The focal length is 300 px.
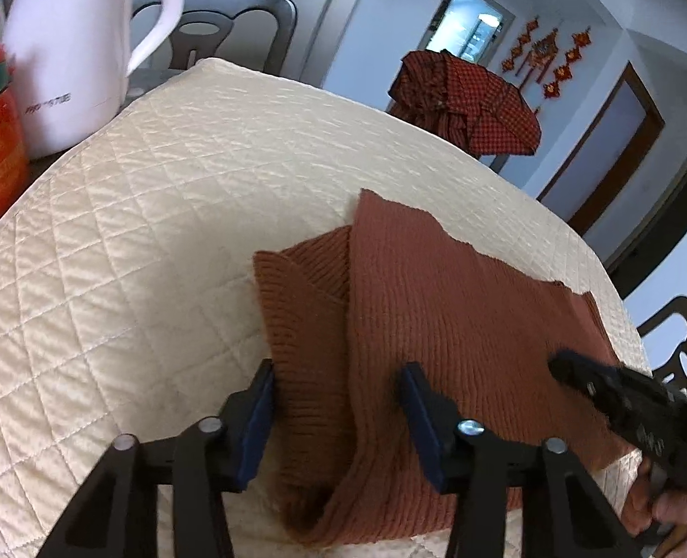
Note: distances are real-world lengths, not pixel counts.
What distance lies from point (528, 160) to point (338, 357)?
2.58 meters

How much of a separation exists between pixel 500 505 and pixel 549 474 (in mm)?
18

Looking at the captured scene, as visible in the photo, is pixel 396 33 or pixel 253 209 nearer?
pixel 253 209

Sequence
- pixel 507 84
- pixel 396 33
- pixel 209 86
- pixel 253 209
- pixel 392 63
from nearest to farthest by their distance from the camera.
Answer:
pixel 253 209, pixel 209 86, pixel 507 84, pixel 396 33, pixel 392 63

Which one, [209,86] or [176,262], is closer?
[176,262]

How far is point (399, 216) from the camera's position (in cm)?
20.0

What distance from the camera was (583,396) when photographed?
0.515 feet

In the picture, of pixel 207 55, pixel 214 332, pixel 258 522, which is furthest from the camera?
pixel 207 55

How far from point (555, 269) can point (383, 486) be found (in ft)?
1.22

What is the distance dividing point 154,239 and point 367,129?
0.32m

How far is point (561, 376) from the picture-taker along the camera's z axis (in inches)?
6.19

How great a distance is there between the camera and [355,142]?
0.32m

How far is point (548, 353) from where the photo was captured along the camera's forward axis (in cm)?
17.5

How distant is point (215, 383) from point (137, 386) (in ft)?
0.11

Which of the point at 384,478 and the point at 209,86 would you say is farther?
the point at 209,86

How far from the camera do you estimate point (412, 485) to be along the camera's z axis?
0.286 feet

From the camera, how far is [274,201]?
0.637ft

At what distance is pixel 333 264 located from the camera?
160 mm

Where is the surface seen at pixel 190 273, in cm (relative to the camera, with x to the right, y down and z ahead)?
(-7.5, -0.3, 13.5)

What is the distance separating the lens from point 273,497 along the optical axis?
8.6cm

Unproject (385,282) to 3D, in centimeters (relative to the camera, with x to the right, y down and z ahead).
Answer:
(2.1, 0.2, 15.3)

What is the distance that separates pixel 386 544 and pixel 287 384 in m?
0.08

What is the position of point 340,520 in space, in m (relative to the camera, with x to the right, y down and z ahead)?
(-0.001, 0.075, 0.072)
